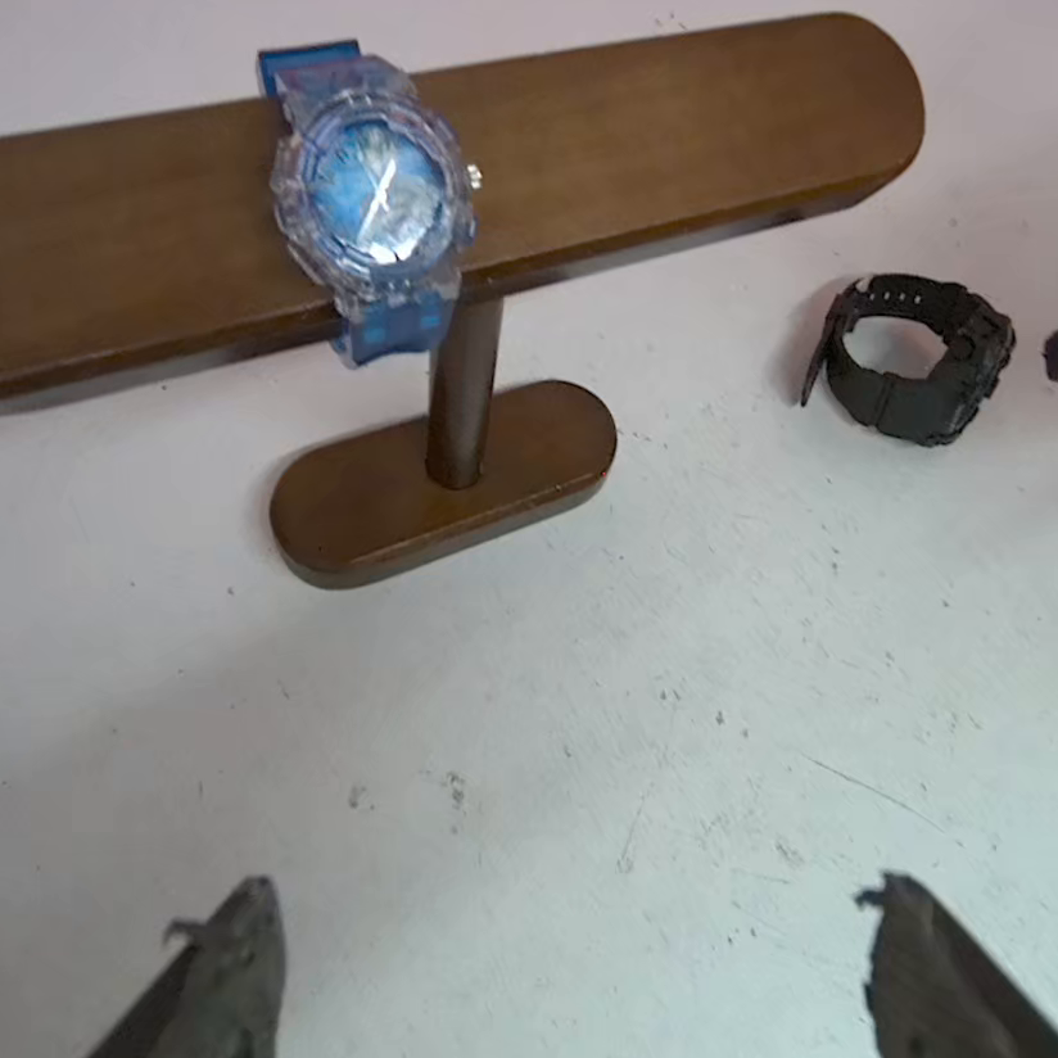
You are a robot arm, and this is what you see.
Width of the blue watch at (x=372, y=176) please. [cm] Just the number.
Answer:
3.9
how far away is the blue watch at (x=372, y=176) from the camera in this shot
[cm] Just the number.
Answer:
16.4
In this picture, how far from the camera is the black watch at (x=928, y=406)? [cm] Just the number.
Answer:
33.9
